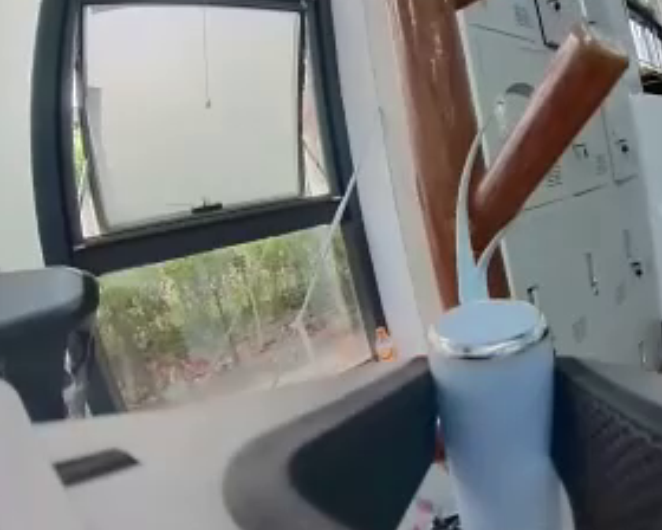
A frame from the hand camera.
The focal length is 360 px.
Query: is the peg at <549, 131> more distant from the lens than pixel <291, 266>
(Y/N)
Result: N
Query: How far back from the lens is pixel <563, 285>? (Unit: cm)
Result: About 77.7 cm from the camera.
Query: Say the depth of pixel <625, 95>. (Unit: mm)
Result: Roughly 896 mm.
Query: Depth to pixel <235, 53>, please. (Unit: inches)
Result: 49.4 in, roughly.
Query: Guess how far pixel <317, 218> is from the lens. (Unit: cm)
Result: Roughly 130.7 cm from the viewpoint.
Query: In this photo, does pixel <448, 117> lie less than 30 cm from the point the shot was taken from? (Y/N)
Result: Y
